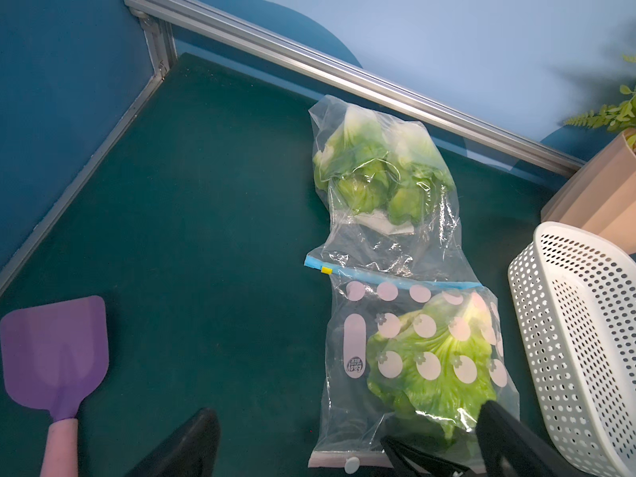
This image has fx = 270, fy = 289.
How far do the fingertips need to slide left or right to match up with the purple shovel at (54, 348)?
left by 26.3 cm
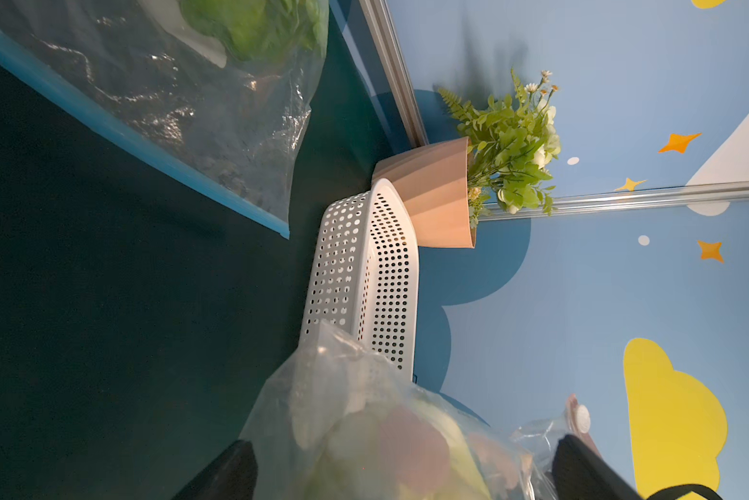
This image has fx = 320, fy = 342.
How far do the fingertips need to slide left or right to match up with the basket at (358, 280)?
left by 4.9 cm
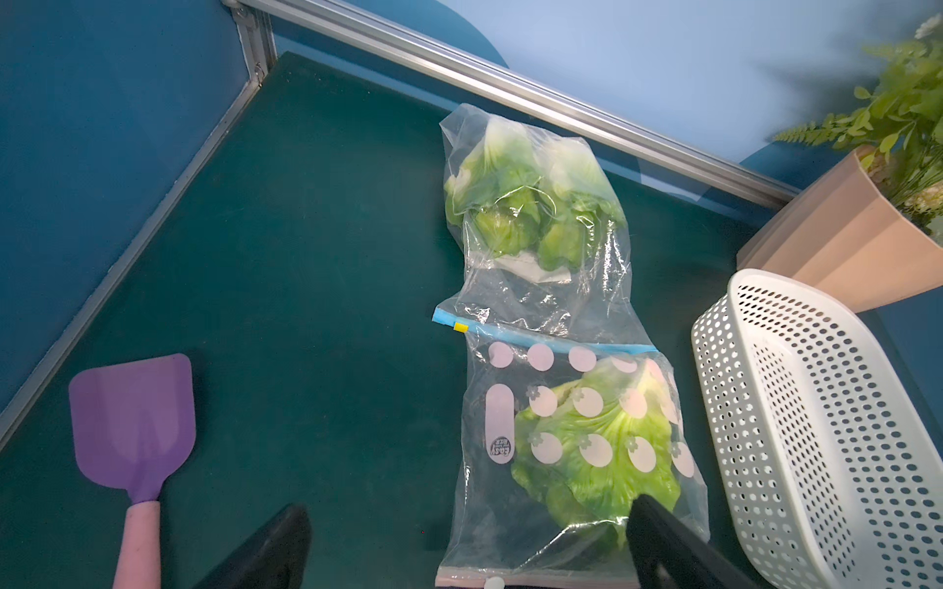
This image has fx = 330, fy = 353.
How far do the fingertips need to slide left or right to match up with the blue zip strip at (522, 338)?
right by 5.7 cm
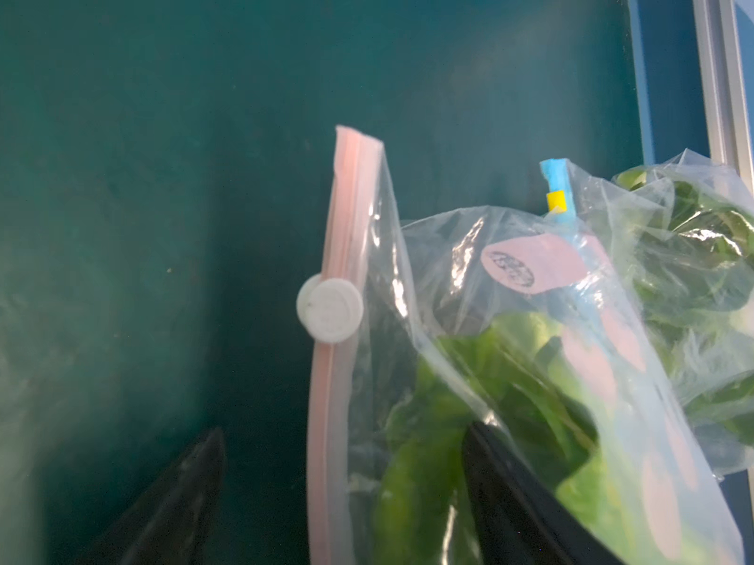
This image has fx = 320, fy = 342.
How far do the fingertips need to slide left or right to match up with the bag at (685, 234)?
right by 26.7 cm
